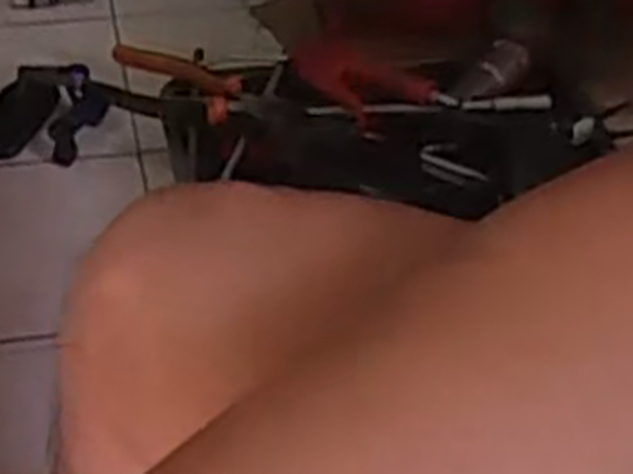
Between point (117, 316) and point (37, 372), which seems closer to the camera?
point (117, 316)

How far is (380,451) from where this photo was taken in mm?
269

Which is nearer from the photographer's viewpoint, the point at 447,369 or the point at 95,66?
the point at 447,369

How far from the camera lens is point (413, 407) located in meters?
0.274

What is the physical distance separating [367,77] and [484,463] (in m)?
0.815

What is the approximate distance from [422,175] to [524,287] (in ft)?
2.523

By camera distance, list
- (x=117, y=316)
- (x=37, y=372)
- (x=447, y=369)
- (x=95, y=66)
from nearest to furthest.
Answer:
1. (x=447, y=369)
2. (x=117, y=316)
3. (x=37, y=372)
4. (x=95, y=66)

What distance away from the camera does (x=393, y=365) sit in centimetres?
28.2

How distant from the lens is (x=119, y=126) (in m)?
1.127

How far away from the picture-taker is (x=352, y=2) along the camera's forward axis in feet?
4.034

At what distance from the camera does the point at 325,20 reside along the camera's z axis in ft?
4.068

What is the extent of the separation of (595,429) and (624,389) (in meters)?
0.012

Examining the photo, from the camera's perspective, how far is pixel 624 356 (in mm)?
294

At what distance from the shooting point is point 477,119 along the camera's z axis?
1.075 metres

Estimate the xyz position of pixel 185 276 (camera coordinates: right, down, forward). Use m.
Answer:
(-0.038, 0.012, 0.356)

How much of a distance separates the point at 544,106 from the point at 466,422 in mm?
840

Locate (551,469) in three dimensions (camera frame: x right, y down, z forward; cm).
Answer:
(5.3, 5.3, 29.1)

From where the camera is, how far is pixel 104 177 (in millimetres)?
1092

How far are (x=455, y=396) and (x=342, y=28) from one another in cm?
100.1

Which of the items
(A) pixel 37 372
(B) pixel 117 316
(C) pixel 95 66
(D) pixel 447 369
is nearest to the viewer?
(D) pixel 447 369

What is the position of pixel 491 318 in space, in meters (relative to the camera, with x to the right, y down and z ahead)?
(0.040, 0.019, 0.291)

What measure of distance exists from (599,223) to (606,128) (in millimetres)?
852
